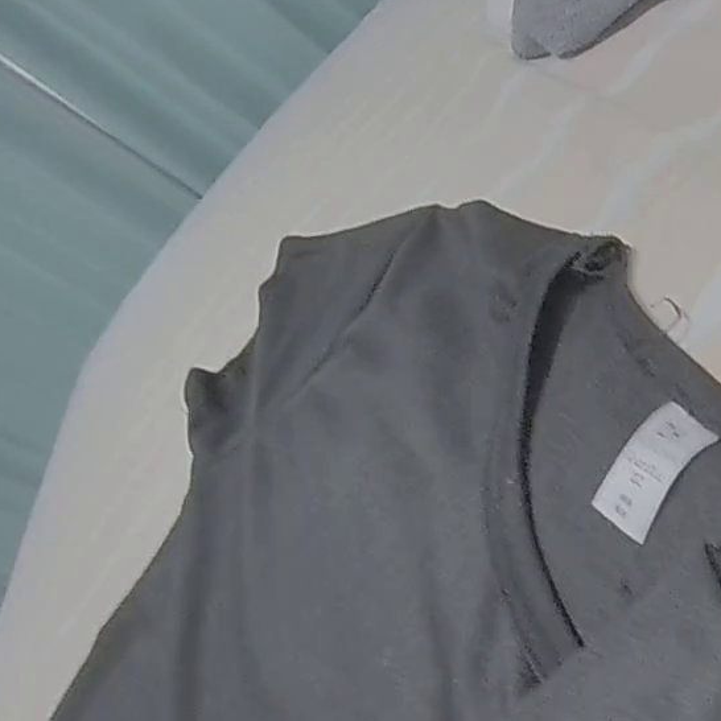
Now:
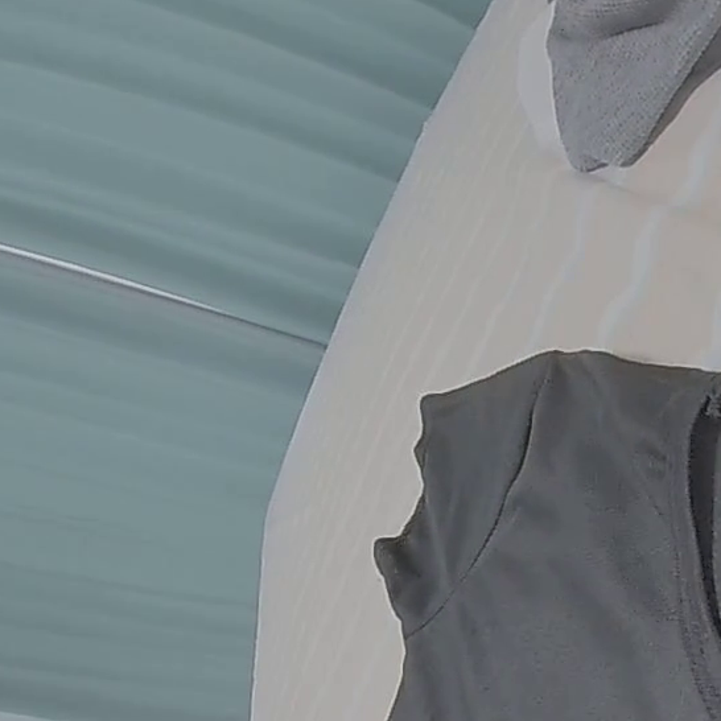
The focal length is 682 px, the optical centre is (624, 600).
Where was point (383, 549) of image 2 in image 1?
[196, 381]
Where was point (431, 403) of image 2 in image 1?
[292, 244]
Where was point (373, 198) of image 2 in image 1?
[304, 60]
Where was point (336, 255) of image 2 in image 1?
[246, 112]
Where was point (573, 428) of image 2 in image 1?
[430, 274]
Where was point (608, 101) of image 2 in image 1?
out of view
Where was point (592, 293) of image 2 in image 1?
[491, 161]
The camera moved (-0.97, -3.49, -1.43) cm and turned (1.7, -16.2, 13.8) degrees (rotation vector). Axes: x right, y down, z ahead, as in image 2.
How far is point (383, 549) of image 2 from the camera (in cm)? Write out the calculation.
Same point in image 1: (196, 381)
Lens distortion: too large to triangulate
Depth by eye ~ 41.8 cm
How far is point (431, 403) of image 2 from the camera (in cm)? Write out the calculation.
Same point in image 1: (292, 244)
Lens distortion: too large to triangulate
Depth by eye ~ 43.4 cm
